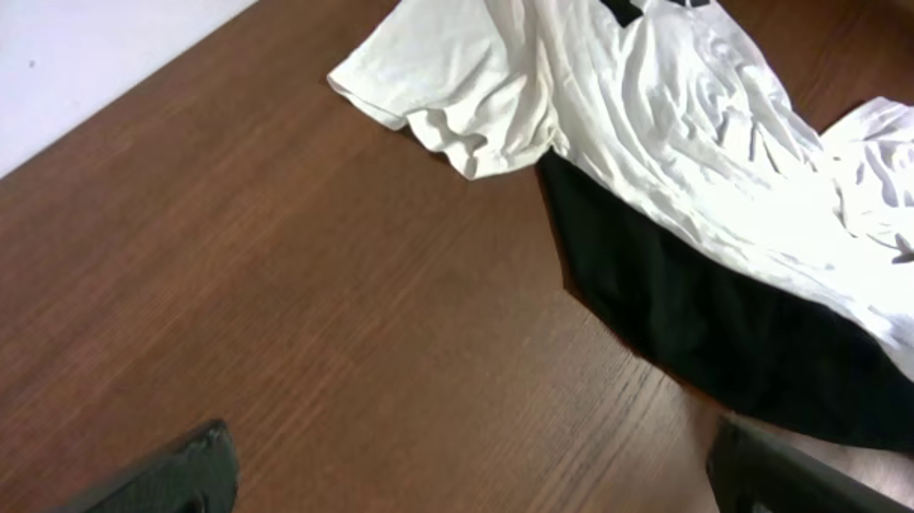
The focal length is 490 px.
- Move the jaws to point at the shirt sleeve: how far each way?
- left 2.4 cm, up 4.1 cm
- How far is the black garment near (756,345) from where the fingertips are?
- 31.4 cm
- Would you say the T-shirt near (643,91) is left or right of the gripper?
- right
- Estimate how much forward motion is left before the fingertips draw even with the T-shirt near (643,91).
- 34.7 cm
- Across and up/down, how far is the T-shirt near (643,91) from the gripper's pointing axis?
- right 13.5 cm, up 3.1 cm
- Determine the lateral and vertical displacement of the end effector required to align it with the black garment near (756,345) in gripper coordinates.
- right 19.6 cm, down 12.3 cm
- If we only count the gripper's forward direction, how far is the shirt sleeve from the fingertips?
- 34.9 cm
